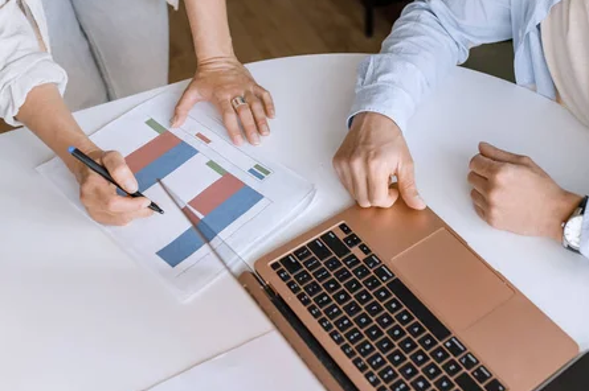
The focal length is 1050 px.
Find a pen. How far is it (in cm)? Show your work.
Pixel: (107, 176)
Opposite edges: (69, 148), (162, 213)
Size in pixels = √((162 − 69)² + (213 − 148)²) = 113 px
Real size ≈ 12.7 cm
Depth = focal length × real size ÷ size in pixels = 1050 × 12.7 ÷ 113 = 118.0 cm
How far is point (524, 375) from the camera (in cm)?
104.6
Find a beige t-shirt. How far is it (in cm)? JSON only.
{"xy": [575, 46], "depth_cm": 128.4}
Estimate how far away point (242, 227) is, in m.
1.175
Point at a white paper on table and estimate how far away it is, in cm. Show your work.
Pixel: (187, 188)
Opposite edges: (54, 159), (285, 225)
Size in pixels = √((285 − 54)² + (225 − 159)²) = 240 px
Real size ≈ 27.6 cm
Depth = focal length × real size ÷ size in pixels = 1050 × 27.6 ÷ 240 = 120.8 cm
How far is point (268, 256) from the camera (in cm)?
113.7
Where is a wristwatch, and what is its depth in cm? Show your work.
Pixel: (575, 227)
Opposite edges: (568, 248), (584, 197)
Size in pixels = √((584 − 568)² + (248 − 197)²) = 53 px
Real size ≈ 5.8 cm
Depth = focal length × real size ÷ size in pixels = 1050 × 5.8 ÷ 53 = 114.9 cm
